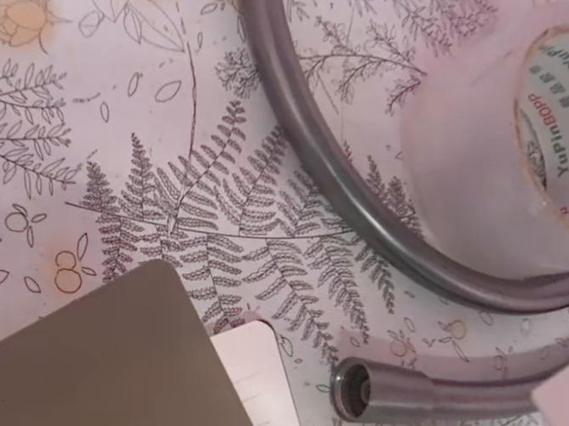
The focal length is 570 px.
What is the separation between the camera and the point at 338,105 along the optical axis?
0.825 feet

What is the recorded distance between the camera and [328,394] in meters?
0.221

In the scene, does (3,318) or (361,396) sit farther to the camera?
(361,396)

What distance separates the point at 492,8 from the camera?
30.9 centimetres

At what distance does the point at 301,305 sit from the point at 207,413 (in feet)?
0.211

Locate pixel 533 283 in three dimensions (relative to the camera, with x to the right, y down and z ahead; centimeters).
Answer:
(10.6, 3.2, 28.0)

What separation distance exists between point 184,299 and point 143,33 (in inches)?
3.75

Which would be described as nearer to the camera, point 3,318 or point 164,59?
point 3,318

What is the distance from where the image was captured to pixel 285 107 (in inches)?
8.87

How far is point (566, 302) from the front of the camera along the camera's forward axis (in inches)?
11.22

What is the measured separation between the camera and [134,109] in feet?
0.663

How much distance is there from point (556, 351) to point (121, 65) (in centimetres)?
23.2

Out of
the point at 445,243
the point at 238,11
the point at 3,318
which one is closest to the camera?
the point at 3,318

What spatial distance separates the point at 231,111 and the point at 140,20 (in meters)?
0.045

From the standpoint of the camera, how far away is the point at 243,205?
0.218m

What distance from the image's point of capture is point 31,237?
174 mm

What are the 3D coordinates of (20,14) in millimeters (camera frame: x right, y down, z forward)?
(-89, -62, 187)

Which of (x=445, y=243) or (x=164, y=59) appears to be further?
(x=445, y=243)

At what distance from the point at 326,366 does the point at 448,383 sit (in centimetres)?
5.2

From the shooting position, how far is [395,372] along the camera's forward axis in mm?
224

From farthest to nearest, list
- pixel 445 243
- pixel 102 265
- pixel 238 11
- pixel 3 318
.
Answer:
1. pixel 445 243
2. pixel 238 11
3. pixel 102 265
4. pixel 3 318

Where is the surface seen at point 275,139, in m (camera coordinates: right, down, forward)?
(-0.006, -0.026, 0.232)

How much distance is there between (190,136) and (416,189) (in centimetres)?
10.3
